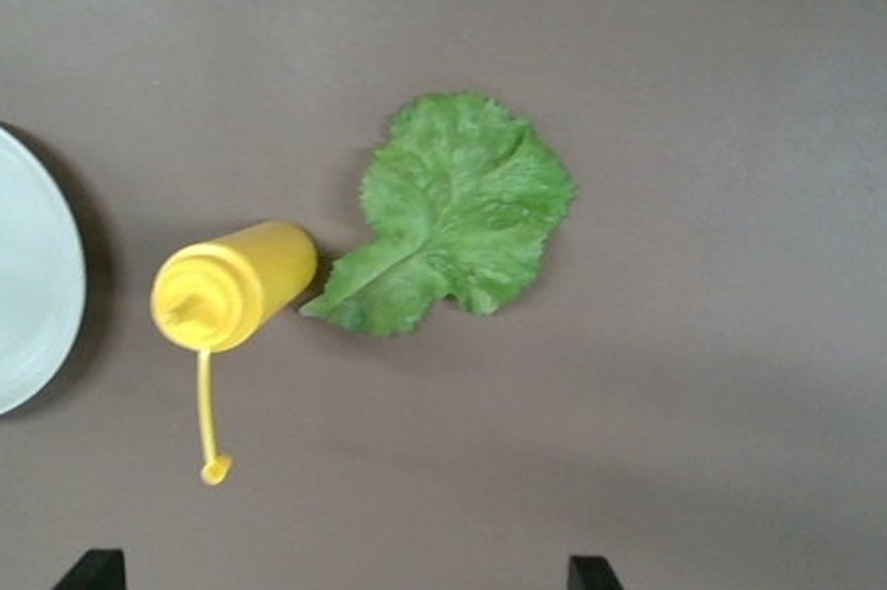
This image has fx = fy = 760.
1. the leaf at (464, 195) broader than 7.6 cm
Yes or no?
yes
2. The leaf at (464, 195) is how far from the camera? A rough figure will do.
about 43 cm
